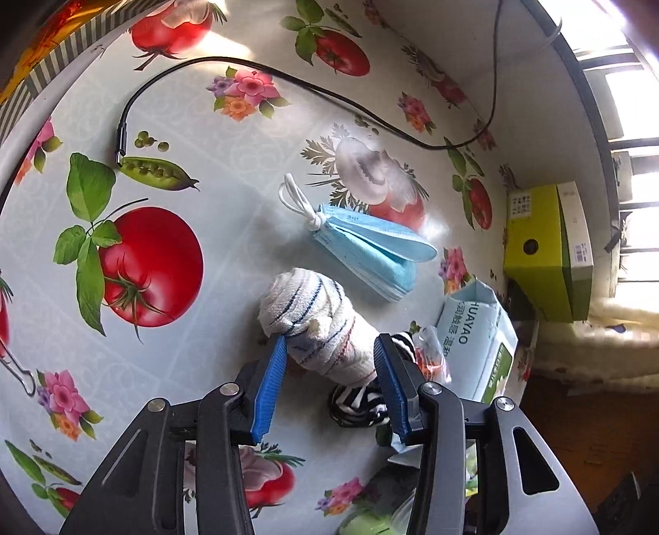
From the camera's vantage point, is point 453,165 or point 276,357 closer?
point 276,357

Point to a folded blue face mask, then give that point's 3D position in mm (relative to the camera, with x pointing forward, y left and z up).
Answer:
[371, 251], at (151, -26, 15)

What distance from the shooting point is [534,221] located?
0.277m

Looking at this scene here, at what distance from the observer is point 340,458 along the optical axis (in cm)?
17.3

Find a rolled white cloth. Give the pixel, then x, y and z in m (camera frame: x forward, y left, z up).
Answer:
(317,325), at (0.119, 0.005, -0.023)

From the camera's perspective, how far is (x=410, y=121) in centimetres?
21.8

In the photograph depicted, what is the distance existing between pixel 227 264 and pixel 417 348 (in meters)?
0.152

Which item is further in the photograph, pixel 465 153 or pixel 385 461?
pixel 465 153

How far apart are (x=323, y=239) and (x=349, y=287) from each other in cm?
4.2

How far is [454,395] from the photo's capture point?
69 mm

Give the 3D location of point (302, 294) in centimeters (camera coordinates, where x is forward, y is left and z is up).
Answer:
(12.1, 1.2, -0.9)

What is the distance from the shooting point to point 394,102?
20.8 centimetres

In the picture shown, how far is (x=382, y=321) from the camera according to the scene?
0.191m

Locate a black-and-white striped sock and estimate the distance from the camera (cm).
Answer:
[358, 405], 15.1 cm

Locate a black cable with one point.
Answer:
(249,63)

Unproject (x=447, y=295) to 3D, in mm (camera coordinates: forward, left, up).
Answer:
(230, -117, -19)

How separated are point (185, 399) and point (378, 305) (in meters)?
0.150

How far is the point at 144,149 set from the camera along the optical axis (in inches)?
4.32

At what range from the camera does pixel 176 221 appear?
12.3 cm

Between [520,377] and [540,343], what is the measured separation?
0.191 meters

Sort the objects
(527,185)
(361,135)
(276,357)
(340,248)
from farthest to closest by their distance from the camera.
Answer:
(527,185) → (361,135) → (340,248) → (276,357)
